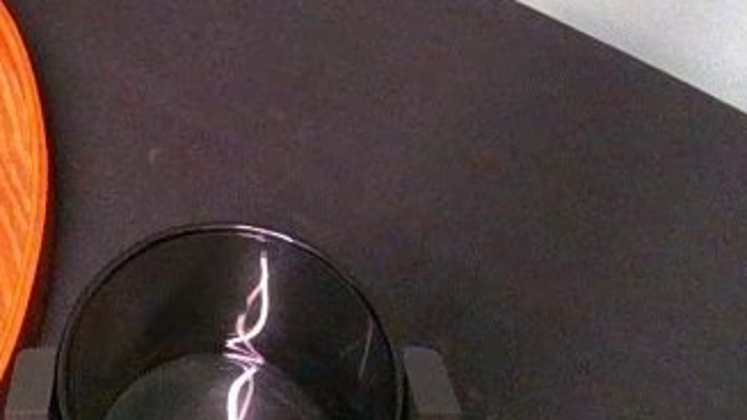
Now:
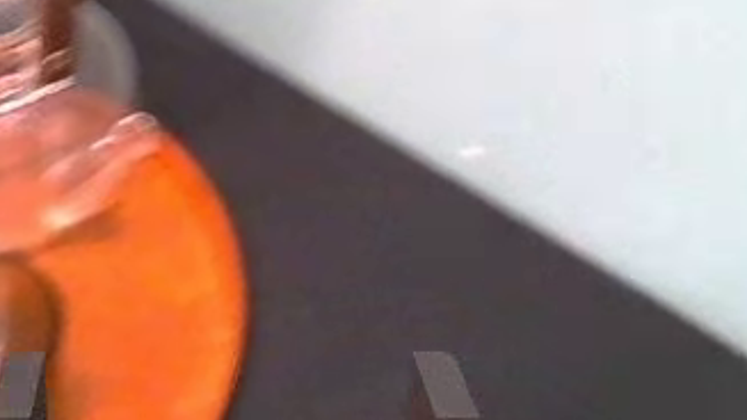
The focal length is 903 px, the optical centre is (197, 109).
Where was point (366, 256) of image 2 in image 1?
[236, 59]
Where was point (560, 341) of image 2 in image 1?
[503, 139]
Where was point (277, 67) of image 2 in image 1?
out of view
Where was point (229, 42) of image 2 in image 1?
out of view
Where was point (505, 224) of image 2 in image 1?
out of view
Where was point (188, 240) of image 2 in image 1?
out of view
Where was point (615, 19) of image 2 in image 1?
out of view
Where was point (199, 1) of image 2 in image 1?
out of view
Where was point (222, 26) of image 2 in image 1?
out of view
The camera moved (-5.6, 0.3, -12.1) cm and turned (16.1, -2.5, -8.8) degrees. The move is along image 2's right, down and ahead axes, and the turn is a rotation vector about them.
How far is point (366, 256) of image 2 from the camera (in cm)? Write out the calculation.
Match in image 1: (236, 59)
Lens distortion: small
Without the rotation = (236, 59) rotated by (-16.1, 2.5, 8.8) degrees = (265, 326)
Disparity in x = 265 - 366 = -101 px
Pixels from centre = 265 - 197 = 68 px
Depth = (focal length * move right - pixels from centre * move ahead) / disparity = (903 * (-5.6) - 68 * (-12.1)) / (-101) = (-5056.8 - (-822.8)) / (-101) = -4234 / (-101) = 41.9 cm
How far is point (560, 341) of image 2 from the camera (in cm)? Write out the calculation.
Match in image 1: (503, 139)
Lens distortion: small
Without the rotation = (503, 139) rotated by (-16.1, 2.5, 8.8) degrees = (538, 459)
Disparity in y = 459 - 341 = 118 px
Pixels from centre = 459 - 109 = 350 px
Depth = (focal length * move down - pixels from centre * move ahead) / disparity = (903 * 0.3 - 350 * (-12.1)) / 118 = (270.9 - (-4235)) / 118 = 4505.9 / 118 = 38.2 cm
